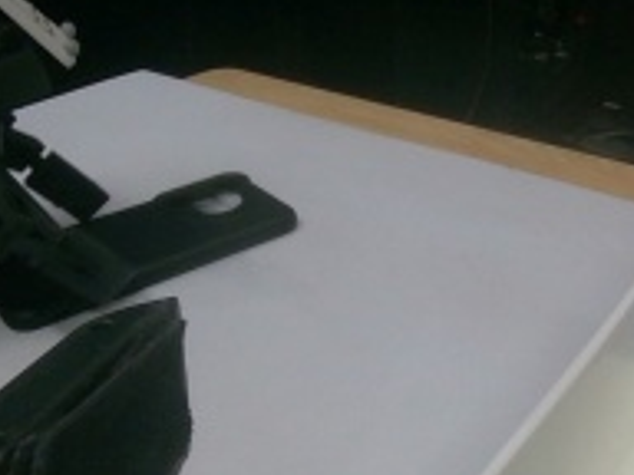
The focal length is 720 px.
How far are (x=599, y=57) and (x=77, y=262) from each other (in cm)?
202.0

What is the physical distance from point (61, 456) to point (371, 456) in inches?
8.55

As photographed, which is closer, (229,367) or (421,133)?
(229,367)

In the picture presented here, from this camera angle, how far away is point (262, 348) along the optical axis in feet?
1.104

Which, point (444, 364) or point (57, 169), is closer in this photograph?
point (444, 364)

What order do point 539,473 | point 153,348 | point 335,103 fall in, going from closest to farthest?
1. point 153,348
2. point 539,473
3. point 335,103

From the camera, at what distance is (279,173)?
50.0 centimetres

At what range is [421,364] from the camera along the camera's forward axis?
314 millimetres

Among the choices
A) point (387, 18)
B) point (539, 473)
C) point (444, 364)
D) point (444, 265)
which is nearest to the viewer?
point (539, 473)

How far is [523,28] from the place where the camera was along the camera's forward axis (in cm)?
163.5

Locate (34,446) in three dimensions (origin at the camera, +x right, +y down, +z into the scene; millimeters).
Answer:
(-25, 19, 65)

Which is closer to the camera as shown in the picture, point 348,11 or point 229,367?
point 229,367

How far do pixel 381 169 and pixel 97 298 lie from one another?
0.218 meters

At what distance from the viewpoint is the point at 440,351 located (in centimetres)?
32.1

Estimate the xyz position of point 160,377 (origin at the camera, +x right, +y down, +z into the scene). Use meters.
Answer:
(-0.018, 0.017, 0.087)

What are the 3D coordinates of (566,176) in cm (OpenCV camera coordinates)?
(18.3, -4.5, 51.2)

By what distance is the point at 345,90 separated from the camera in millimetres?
1719

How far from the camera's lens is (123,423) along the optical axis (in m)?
0.079

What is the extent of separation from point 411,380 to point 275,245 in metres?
0.139

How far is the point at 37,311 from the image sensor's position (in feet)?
1.185

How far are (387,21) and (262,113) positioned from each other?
107.3 centimetres

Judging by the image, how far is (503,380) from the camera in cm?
30.0

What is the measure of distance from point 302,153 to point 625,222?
23.2cm
